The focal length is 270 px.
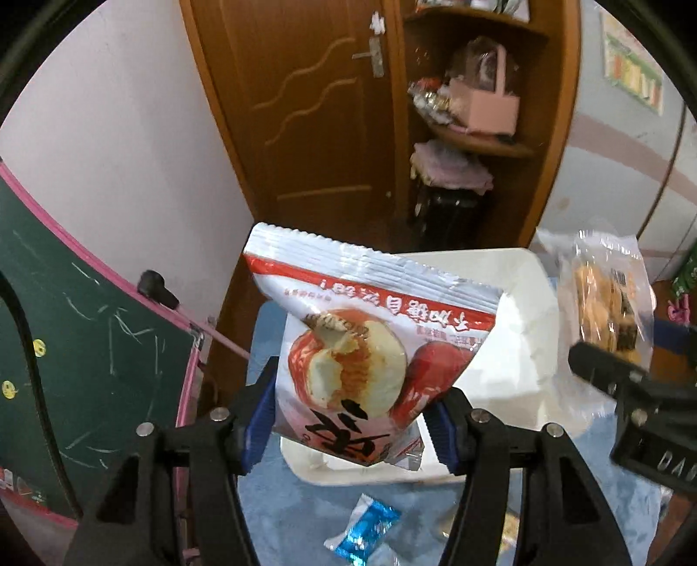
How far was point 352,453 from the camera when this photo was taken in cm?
8.9

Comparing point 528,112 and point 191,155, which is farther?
point 191,155

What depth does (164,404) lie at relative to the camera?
1.369 feet

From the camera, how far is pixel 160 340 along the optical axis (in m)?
0.451

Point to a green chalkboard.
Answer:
(87,348)

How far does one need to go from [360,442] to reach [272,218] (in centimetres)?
163.5

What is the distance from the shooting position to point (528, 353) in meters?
0.303

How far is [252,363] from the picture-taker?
35.0 cm

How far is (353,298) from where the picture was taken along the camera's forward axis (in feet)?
0.261

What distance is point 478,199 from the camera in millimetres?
949

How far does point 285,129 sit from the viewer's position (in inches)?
43.54

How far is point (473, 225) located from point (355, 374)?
1154mm

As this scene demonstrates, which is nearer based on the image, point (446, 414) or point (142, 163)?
point (446, 414)

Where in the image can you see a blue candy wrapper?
(366, 529)

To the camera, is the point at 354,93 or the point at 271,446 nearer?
the point at 271,446

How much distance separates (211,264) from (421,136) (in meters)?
1.163

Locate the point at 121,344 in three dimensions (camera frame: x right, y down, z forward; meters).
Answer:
(-0.422, 0.093, 0.366)

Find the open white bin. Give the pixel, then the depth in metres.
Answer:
(519, 348), 0.311 metres

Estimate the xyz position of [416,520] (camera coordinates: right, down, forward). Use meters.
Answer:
(0.078, 0.249, 0.211)

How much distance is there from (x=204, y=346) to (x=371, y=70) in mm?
1400
